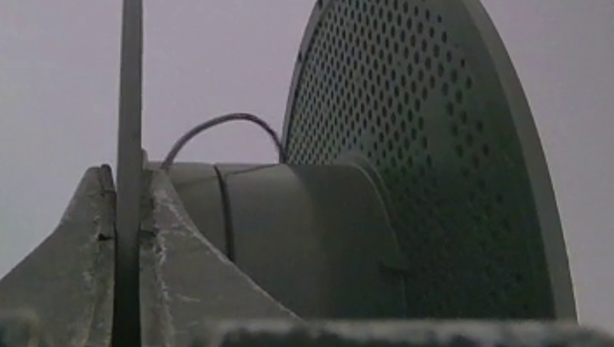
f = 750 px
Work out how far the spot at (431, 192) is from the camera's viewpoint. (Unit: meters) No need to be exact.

I'd estimate 0.17 m.

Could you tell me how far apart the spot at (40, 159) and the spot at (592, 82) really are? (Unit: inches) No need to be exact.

The distance is about 27 in.

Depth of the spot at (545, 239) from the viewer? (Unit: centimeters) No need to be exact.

Close to 14 cm.

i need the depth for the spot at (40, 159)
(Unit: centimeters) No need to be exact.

I'd say 89 cm.

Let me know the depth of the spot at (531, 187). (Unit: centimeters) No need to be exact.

The camera is 14 cm from the spot at (531, 187).

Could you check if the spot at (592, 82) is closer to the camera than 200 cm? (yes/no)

yes

